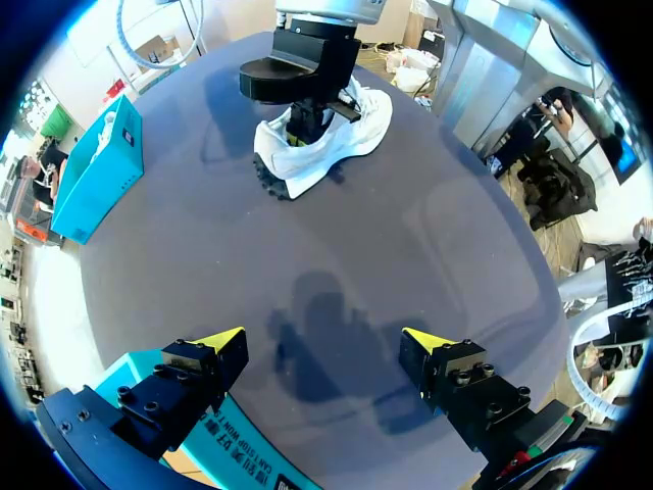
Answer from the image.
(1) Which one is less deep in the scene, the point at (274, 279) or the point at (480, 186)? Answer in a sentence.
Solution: The point at (274, 279) is the nearer one.
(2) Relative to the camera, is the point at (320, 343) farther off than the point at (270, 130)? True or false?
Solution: True.
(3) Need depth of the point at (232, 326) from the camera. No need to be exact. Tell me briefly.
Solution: Maybe 273 mm.
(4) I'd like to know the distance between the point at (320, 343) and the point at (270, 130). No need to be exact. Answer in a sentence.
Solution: They're about 279 mm apart.
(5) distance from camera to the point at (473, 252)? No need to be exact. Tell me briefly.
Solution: Looks like 300 mm.
